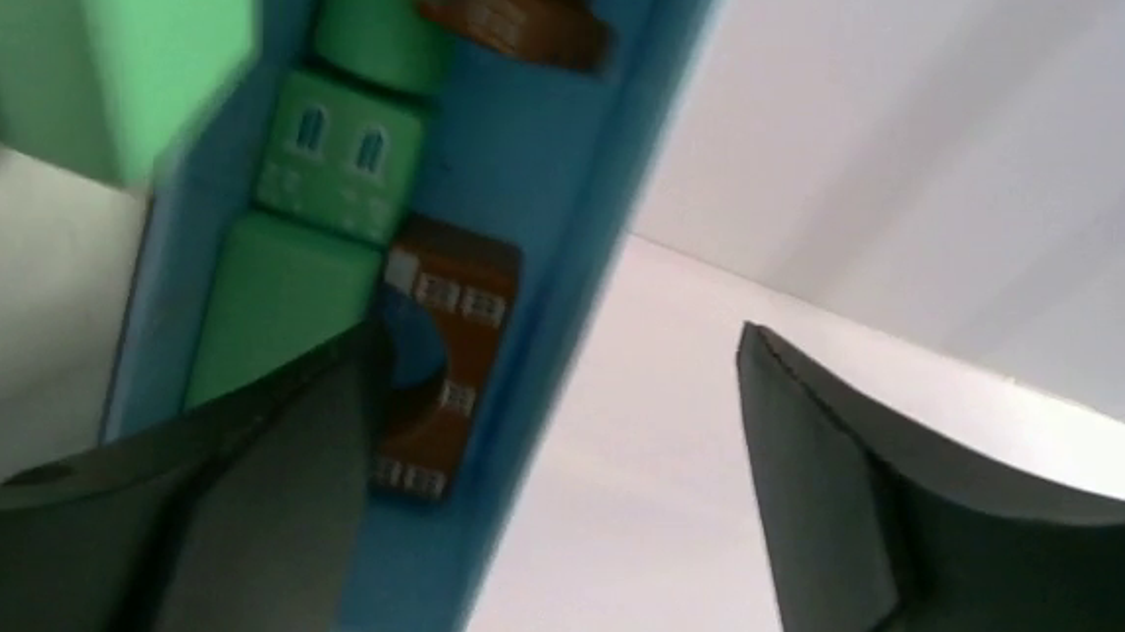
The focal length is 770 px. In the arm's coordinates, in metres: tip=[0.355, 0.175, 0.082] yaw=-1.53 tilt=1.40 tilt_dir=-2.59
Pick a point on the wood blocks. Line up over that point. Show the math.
Wood blocks: pixel (338, 144)
Going straight down, the gripper lands at: (220, 230)
Offset right in the picture ≈ 0.020 m
Offset up in the picture ≈ -0.011 m, after correcting for the viewing angle (in raw pixels, the point is above the landing spot)
Picture right, in the arm's axes = (cos(yaw), sin(yaw)) = (cos(-1.53), sin(-1.53)) = (0.041, -0.999)
Picture up, in the arm's axes = (-sin(yaw), cos(yaw)) = (0.999, 0.041)
Move = offset right * picture right + offset up * picture up = 0.020 * (0.041, -0.999) + (-0.011) * (0.999, 0.041) = (-0.010, -0.020) m
Goal = tip + move = (0.355, 0.175) + (-0.010, -0.020) = (0.345, 0.155) m
Length of the move = sqrt((-0.010)^2 + (-0.020)^2) = 0.022 m
Already lined up (within 0.02 m)? 0.022 >= 0.02, so no
